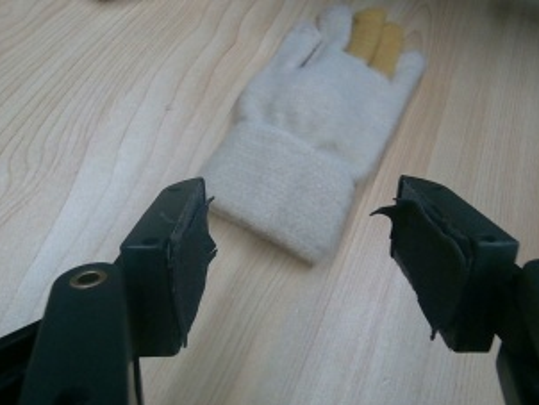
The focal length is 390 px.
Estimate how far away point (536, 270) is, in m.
0.07
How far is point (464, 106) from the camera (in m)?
0.27
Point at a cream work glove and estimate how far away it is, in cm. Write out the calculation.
Pixel: (322, 102)
Edges: (248, 85), (379, 154)
Size in pixels = sqrt((379 - 248)**2 + (154 - 85)**2) = 148 px
Physical size ~ 8.7 cm
Distance from the camera = focal length * physical size / size in pixels = 390 * 8.7 / 148 = 22.9 cm
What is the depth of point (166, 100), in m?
0.22
